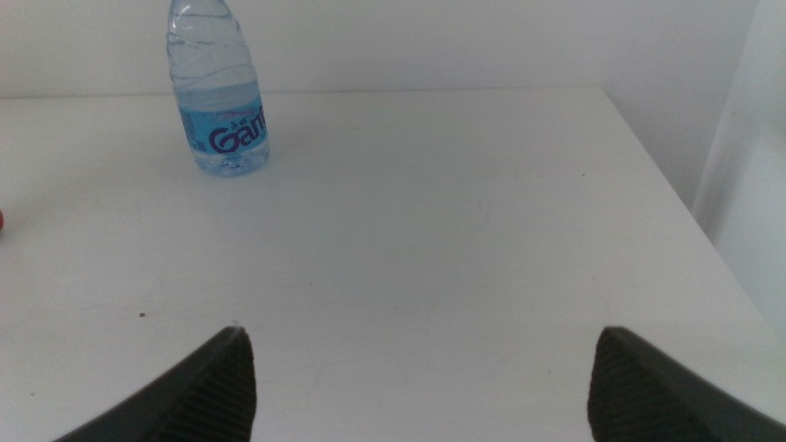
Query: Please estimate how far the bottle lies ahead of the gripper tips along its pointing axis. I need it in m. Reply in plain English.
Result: The bottle lies ahead of the gripper tips, along the gripper axis, by 0.339m.
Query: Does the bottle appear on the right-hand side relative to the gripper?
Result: no
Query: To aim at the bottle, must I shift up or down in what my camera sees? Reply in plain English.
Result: To face the bottle head-on, the arm should shift in its camera frame up.
